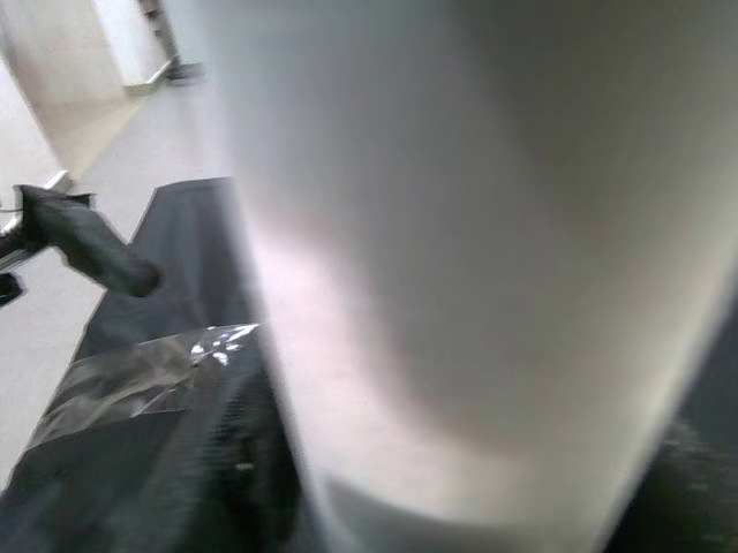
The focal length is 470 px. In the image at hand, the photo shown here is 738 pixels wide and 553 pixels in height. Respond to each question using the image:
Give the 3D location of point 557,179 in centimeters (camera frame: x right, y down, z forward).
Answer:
(1.7, -0.9, 4.3)

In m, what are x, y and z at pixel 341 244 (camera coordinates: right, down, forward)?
(-0.003, -0.003, 0.050)

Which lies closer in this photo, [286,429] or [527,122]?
[527,122]

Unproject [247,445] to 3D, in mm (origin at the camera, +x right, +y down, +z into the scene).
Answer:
(-16, 23, 61)

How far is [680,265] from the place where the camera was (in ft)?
0.16

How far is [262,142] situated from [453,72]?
20 millimetres

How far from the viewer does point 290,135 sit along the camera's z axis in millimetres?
46

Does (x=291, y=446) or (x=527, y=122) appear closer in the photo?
(x=527, y=122)

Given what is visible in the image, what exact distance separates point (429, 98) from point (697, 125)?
2.4cm

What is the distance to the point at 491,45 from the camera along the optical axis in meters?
0.04

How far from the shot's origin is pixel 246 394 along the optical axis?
64mm

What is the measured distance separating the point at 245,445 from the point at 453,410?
0.090 feet

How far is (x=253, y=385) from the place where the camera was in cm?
6.5

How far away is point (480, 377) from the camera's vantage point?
54mm

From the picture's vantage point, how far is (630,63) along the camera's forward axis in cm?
3.8

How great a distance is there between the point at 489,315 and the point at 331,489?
3.3 centimetres

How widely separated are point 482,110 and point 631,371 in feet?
0.11

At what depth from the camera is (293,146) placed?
0.05 m

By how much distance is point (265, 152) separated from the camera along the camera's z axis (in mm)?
47
